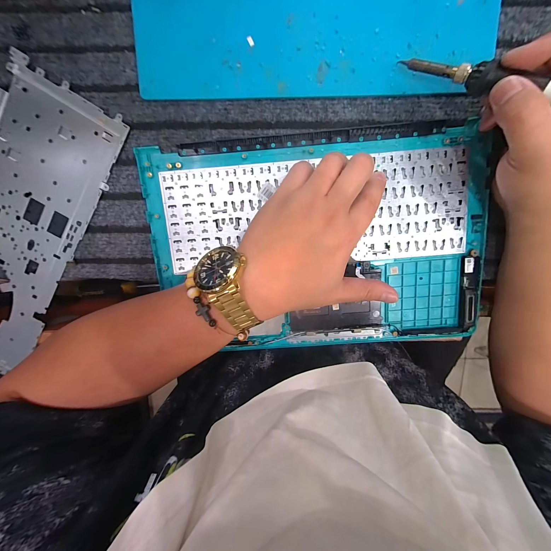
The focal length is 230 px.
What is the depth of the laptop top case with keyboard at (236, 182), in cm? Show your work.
Edge pixels: (150, 248), (486, 228)
True size ≈ 36.9 cm
Size in pixels = √((486 - 150)² + (248 - 228)²) = 337 px
Distance from the camera = focal length × true size / size in pixels = 230 × 36.9 / 337 = 25.2 cm
